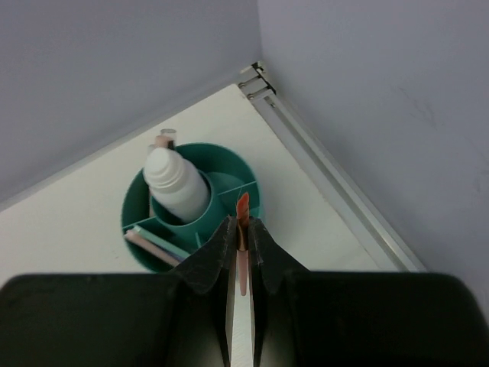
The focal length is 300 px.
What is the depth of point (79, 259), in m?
0.398
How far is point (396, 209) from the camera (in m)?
0.373
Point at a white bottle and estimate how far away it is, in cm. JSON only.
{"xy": [177, 185], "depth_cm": 24.5}
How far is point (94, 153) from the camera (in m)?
0.487
